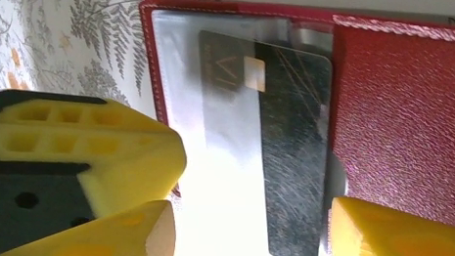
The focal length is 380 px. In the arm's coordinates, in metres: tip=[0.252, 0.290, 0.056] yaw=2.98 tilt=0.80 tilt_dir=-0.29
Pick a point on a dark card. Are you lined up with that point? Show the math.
Dark card: at (290, 79)
Going straight down, the gripper lands at: (336, 157)
Offset right in the image ≈ -0.015 m
Offset up in the image ≈ 0.023 m
Image right, in the arm's axes = (cos(yaw), sin(yaw)) = (cos(2.98), sin(2.98)) = (-0.987, 0.161)
Image up, in the arm's axes = (-sin(yaw), cos(yaw)) = (-0.161, -0.987)
Move = offset right × image right + offset up × image up = -0.015 × (-0.987, 0.161) + 0.023 × (-0.161, -0.987) = (0.011, -0.025) m
Target = tip + move = (0.252, 0.290) + (0.011, -0.025) = (0.263, 0.265) m
Length of the move = √(0.011² + (-0.025)²) = 0.027 m
Lined up (within 0.02 m)? 0.027 ≥ 0.02, so no
